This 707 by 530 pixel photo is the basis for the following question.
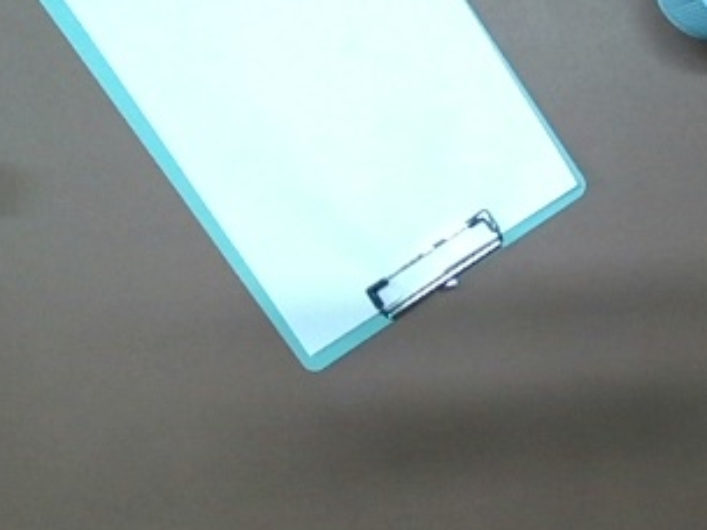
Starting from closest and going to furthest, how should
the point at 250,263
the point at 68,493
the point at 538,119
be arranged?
the point at 538,119
the point at 250,263
the point at 68,493

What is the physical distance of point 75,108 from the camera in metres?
0.600

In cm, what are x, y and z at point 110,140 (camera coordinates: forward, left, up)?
(60.0, 15.7, 8.1)

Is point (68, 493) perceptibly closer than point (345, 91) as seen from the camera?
No

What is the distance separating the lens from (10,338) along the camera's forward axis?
63.0 centimetres

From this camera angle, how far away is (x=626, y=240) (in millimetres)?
570

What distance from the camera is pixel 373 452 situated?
2.010 feet

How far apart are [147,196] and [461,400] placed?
24.7 centimetres

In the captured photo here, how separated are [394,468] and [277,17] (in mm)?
306

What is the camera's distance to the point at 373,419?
0.609m

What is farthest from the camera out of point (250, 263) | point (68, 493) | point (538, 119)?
point (68, 493)

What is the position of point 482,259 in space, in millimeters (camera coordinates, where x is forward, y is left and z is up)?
(579, -84, 4)

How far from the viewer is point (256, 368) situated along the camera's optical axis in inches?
24.13

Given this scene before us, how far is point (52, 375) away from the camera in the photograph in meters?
0.631

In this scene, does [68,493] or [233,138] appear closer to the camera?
[233,138]

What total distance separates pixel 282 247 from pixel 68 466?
0.716 feet

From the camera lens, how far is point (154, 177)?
60.1cm

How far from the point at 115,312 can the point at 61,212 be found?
0.074 meters

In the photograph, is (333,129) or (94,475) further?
(94,475)

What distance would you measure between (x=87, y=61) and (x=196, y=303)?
170 millimetres

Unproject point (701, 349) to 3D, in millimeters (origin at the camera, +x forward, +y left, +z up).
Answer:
(575, -229, -56)

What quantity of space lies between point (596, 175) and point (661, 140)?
4.6cm

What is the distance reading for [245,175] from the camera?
592 millimetres
